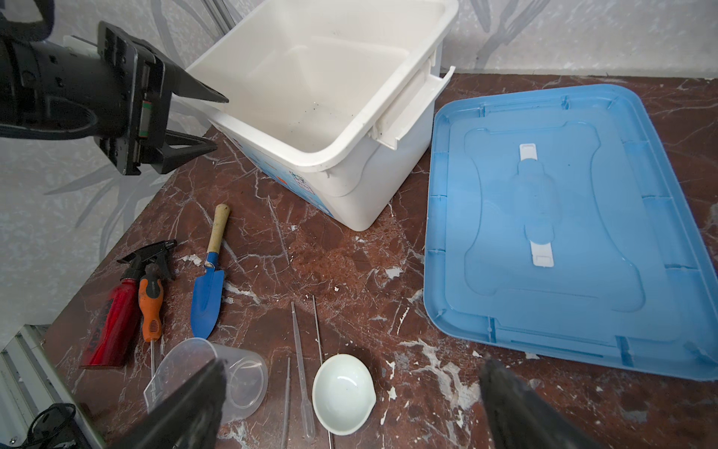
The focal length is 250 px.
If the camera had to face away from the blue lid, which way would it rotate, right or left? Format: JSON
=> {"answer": "left"}
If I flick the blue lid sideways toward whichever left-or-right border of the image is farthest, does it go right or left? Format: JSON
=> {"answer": "left"}
